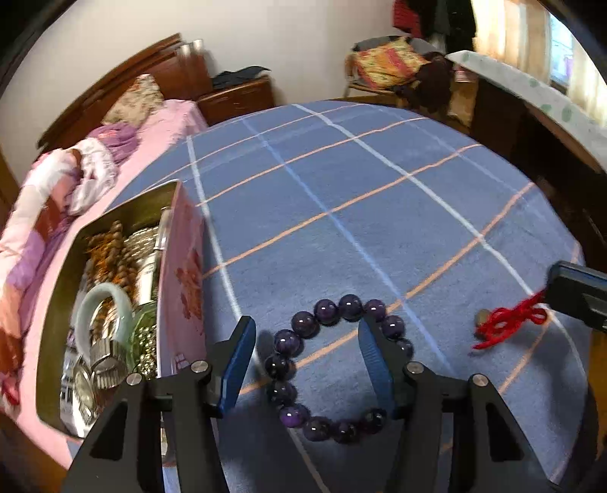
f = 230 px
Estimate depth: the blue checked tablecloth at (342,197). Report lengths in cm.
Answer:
Depth: 19 centimeters.
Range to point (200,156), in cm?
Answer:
It's 27 centimeters away.
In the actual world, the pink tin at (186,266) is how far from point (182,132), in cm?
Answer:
approx 117 centimeters
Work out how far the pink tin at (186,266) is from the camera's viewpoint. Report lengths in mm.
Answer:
Close to 141 millimeters.
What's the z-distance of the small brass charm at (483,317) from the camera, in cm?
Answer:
Depth: 11 centimeters.
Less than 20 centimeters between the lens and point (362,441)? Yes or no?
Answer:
yes
